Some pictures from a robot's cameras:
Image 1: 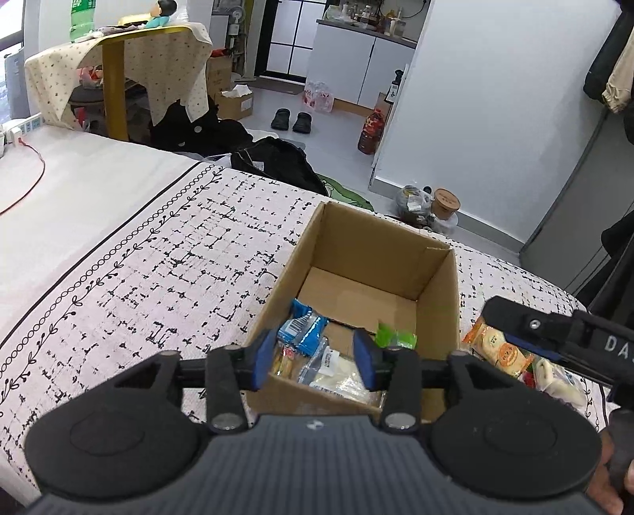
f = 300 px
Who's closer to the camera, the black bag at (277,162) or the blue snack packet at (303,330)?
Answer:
the blue snack packet
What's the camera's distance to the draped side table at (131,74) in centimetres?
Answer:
84.0 cm
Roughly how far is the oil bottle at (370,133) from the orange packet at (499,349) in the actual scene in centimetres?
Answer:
155.4 cm
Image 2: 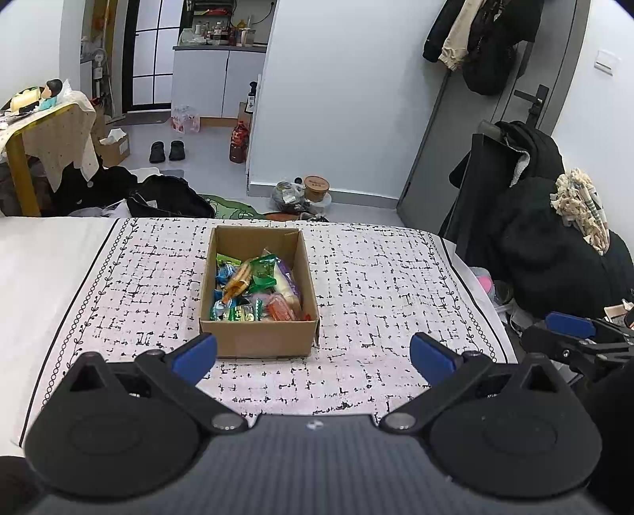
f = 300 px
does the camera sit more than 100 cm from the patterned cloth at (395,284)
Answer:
no
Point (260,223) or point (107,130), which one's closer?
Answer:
point (260,223)
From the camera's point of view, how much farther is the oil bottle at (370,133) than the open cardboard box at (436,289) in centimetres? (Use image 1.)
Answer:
127.7 cm
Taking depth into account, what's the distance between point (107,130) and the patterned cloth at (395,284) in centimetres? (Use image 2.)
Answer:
218.1 cm
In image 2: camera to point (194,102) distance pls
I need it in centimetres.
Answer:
214.4 cm
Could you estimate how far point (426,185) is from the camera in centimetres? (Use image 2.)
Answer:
149.7 cm
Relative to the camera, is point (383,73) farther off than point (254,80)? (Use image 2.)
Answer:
no
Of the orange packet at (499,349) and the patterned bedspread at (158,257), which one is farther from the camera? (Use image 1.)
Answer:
the patterned bedspread
